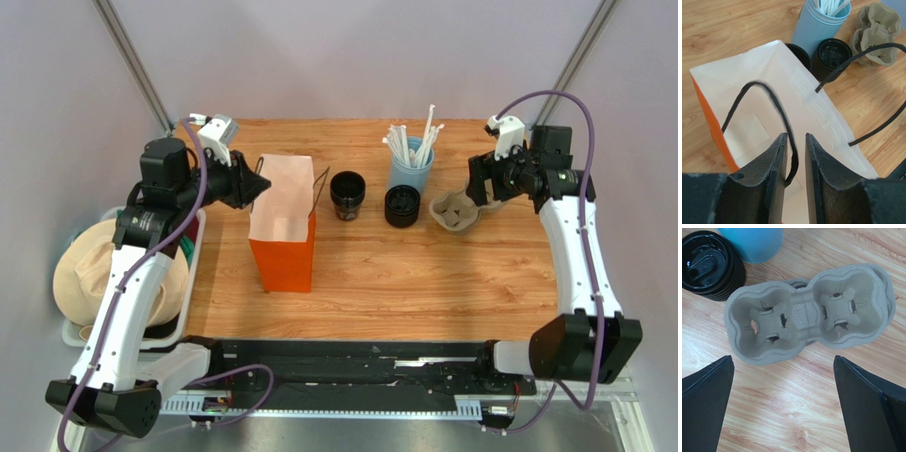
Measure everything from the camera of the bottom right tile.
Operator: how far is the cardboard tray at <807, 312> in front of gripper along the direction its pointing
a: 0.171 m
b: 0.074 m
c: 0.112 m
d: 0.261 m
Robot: c
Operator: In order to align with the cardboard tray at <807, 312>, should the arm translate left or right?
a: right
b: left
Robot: a
